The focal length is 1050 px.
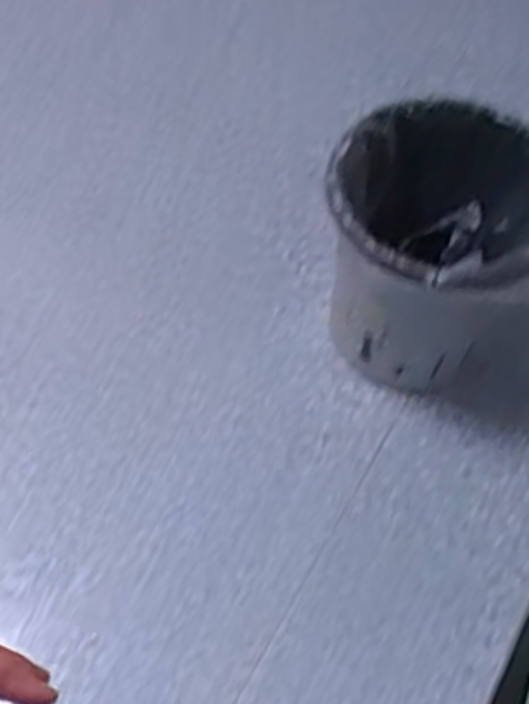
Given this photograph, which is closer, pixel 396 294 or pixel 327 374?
pixel 396 294

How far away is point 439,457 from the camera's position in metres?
1.209

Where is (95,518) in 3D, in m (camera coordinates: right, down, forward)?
(-0.193, 0.189, 1.181)

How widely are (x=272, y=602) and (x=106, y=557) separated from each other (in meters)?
0.195

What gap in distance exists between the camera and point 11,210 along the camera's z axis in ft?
4.860

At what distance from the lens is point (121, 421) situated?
4.075ft

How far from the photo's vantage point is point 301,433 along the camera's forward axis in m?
1.241

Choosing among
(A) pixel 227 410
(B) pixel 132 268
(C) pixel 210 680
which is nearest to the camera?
(C) pixel 210 680

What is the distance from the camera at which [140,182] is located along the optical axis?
1.463 meters

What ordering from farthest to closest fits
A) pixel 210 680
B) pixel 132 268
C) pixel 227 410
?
1. pixel 132 268
2. pixel 227 410
3. pixel 210 680

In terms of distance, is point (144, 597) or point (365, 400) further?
point (365, 400)

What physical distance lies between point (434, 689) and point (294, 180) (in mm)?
657

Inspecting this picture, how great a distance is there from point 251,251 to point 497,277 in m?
0.412

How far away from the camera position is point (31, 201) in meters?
1.491

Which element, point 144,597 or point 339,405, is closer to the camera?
point 144,597

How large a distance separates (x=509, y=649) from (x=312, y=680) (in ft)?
0.695

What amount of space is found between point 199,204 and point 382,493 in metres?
0.489

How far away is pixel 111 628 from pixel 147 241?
53.9cm

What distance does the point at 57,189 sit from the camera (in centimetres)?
150.3

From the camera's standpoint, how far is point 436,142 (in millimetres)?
1163

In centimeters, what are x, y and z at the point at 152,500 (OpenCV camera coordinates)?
(-12.8, 17.1, 119.4)

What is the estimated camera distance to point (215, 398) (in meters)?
1.277

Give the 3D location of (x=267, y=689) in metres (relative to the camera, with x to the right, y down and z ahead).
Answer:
(0.004, 0.361, 1.096)
